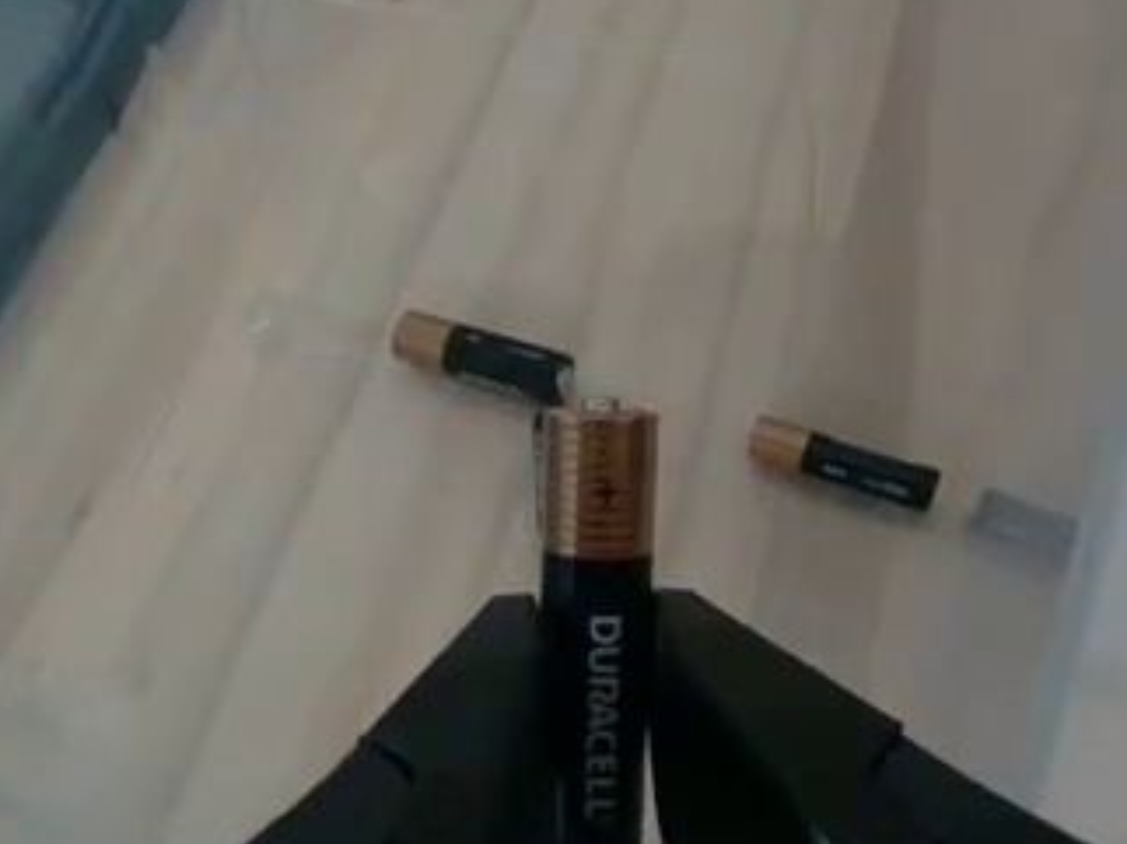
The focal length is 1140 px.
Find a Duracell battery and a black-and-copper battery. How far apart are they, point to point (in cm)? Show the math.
Duracell battery: pixel (600, 439), depth ~ 9.4 cm
Black-and-copper battery: pixel (789, 446), depth ~ 26.8 cm
Offset in the image plane ~ 6.4 cm
Depth offset = 26.8 - 9.4 = 17.4 cm
Total distance = sqrt(offset in the image plane**2 + depth offset**2) = sqrt(6.4**2 + 17.4**2) = 18.5 cm
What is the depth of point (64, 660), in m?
0.295
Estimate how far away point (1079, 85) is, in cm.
30.8
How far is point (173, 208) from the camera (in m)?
0.364
